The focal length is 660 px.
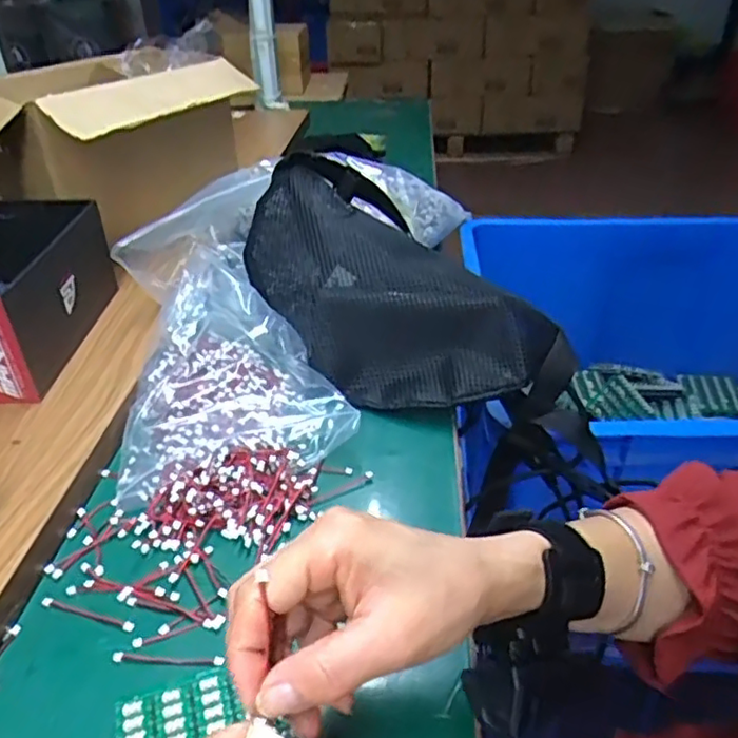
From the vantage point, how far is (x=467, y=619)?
263 millimetres

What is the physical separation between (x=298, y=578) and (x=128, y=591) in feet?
0.558

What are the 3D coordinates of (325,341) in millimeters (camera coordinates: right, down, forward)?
(-35, -22, 524)

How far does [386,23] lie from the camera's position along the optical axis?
7.634ft

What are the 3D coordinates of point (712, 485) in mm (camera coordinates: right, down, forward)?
(182, 62, 352)

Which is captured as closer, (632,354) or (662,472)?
(662,472)

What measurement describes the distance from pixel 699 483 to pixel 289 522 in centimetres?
23.9

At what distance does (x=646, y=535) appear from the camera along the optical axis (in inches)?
13.15

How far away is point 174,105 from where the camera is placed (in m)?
0.645

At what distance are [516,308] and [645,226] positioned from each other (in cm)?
52.8

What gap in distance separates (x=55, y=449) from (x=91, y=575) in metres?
0.097

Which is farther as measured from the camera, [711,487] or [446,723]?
[711,487]

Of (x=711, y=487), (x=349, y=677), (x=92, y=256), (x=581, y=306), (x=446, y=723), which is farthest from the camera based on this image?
(x=581, y=306)

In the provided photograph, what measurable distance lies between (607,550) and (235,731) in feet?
0.640

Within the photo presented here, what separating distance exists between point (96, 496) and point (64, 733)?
160 mm

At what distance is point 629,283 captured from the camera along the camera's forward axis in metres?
1.033

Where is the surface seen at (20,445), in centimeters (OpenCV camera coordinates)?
(-23.5, 5.1, 44.7)

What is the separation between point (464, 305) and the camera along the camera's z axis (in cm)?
50.7

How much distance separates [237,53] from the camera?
55.05 inches

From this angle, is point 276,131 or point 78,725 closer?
point 78,725

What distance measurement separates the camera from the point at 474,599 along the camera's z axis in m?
0.267

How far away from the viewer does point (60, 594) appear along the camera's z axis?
14.89 inches

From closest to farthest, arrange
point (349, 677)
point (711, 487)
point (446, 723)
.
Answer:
point (349, 677) → point (446, 723) → point (711, 487)
